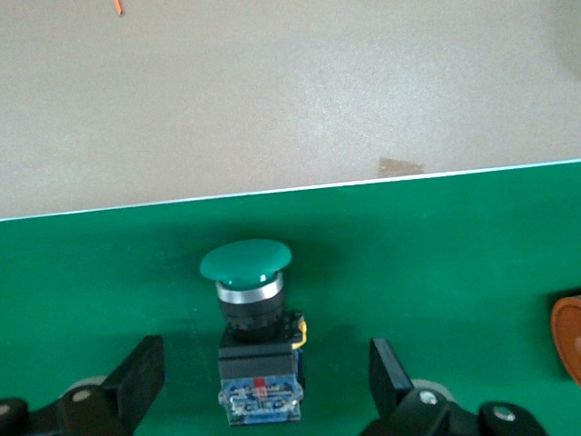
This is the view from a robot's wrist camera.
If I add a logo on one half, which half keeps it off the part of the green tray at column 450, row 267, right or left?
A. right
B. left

B.

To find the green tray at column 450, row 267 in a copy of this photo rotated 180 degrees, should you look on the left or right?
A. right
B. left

B.

